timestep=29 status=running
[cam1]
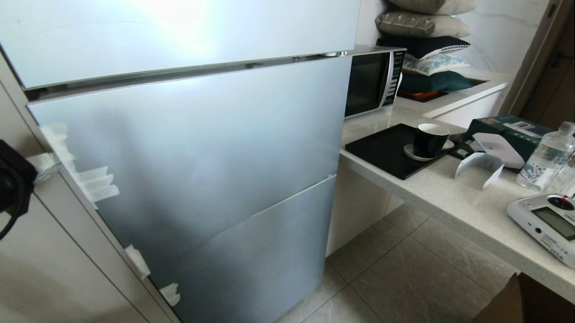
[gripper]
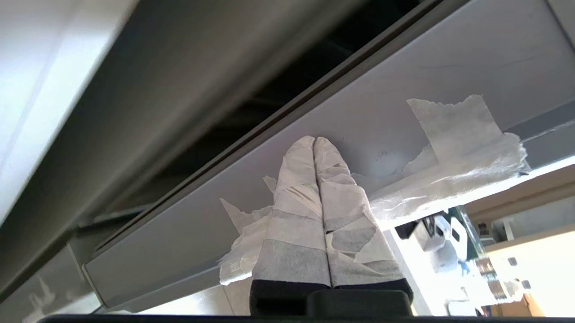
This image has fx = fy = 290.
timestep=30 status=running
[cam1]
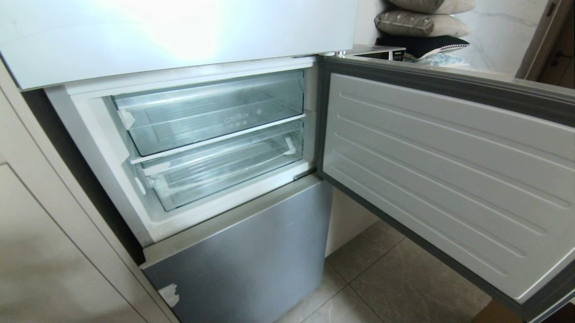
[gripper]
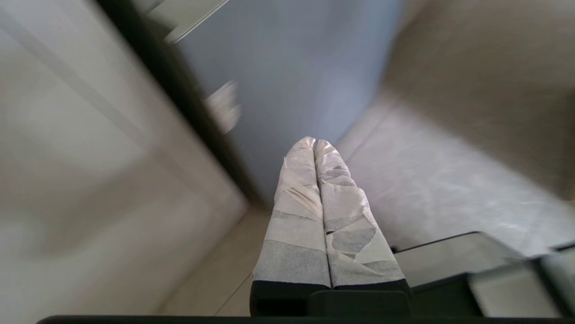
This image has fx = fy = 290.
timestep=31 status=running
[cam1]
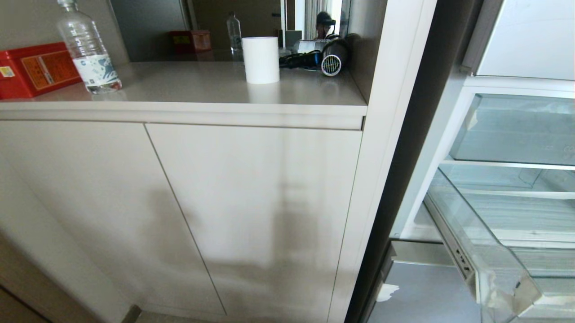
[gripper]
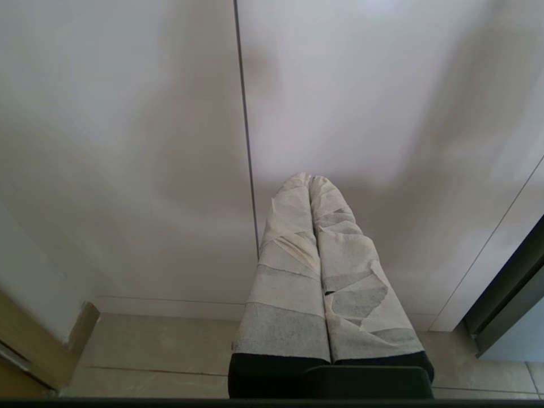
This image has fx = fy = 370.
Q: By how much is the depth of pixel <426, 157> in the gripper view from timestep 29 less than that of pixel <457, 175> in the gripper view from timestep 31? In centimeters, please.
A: 47.0 centimeters
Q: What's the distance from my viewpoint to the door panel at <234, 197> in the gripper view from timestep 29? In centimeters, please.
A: 16.4 centimeters
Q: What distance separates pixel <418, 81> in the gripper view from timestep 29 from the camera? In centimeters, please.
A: 10.8 centimeters
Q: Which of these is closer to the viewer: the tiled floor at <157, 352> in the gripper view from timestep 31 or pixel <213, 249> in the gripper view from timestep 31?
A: pixel <213, 249> in the gripper view from timestep 31
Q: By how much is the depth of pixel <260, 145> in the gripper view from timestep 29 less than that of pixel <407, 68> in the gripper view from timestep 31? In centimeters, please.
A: 31.2 centimeters
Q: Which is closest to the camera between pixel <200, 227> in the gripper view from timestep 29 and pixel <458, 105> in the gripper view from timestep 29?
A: pixel <458, 105> in the gripper view from timestep 29
